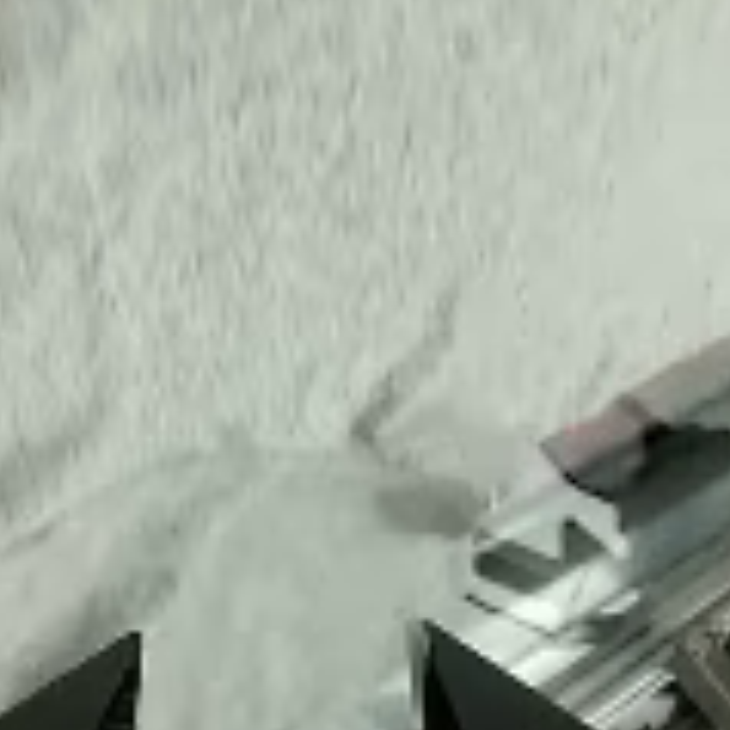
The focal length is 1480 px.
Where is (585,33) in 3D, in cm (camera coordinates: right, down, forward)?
(6.2, -9.3, 42.7)

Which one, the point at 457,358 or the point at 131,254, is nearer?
the point at 131,254

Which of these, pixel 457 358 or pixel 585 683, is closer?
pixel 457 358

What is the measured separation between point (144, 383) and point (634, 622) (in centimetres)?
40.2

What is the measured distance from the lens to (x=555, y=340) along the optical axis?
20.33 inches

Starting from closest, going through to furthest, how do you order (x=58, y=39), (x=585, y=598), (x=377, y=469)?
(x=58, y=39) → (x=377, y=469) → (x=585, y=598)

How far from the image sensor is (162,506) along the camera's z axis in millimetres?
357

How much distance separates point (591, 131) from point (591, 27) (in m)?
0.039

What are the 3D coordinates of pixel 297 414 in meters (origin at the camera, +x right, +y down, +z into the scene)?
(-0.019, 0.014, 0.413)

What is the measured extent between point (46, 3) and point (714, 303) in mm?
387

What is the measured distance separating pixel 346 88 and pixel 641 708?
446 millimetres

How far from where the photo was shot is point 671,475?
0.652 meters

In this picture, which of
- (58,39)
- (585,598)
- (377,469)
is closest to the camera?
(58,39)

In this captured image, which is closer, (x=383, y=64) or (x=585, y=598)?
(x=383, y=64)

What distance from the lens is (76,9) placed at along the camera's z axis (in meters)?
0.286

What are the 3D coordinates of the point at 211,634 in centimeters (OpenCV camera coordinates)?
(-4.2, 7.3, 39.5)

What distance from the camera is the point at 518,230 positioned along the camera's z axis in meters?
0.458

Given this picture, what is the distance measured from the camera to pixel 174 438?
377 millimetres

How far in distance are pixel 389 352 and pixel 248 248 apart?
0.275 ft

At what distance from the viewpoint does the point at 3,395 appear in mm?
321

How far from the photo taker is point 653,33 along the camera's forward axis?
0.455 meters

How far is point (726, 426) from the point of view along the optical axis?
2.255ft

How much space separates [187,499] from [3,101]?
11.9cm
